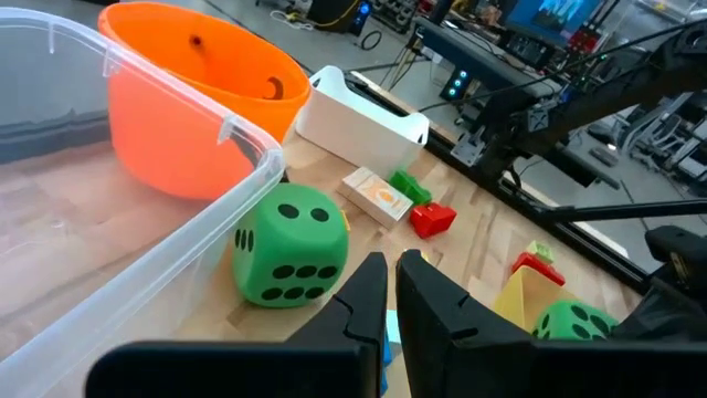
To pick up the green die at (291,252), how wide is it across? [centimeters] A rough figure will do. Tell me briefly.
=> From the image, the width of the green die at (291,252) is estimated at 9 centimeters.
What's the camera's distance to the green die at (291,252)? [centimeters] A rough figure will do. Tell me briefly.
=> From the lens, the green die at (291,252) is about 27 centimeters away.
